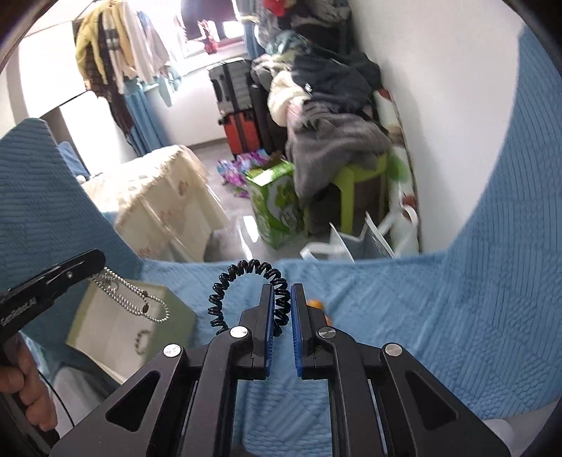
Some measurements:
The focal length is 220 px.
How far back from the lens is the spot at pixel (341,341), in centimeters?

7 centimeters.

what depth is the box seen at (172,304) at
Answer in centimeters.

30 centimeters.

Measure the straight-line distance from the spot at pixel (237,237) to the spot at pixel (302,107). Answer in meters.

0.72 meters.

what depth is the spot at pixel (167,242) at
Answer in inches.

26 inches.

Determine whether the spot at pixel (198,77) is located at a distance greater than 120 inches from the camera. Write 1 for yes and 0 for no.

0

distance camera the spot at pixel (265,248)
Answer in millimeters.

1041 millimeters.

